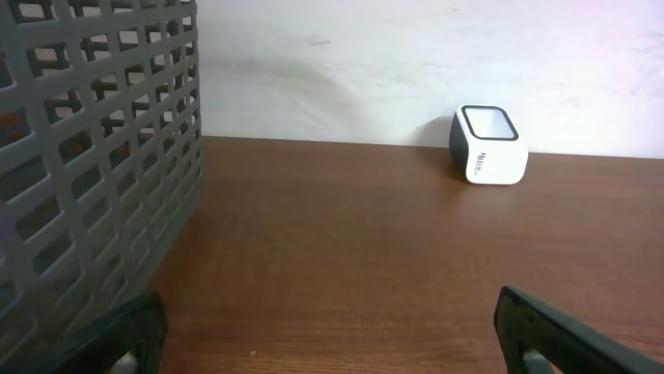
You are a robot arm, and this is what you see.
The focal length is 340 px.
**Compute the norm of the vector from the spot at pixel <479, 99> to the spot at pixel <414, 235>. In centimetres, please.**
32.7

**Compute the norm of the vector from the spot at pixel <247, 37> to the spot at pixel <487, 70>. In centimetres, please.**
40.4

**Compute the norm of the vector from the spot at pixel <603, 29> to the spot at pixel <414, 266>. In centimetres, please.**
51.1

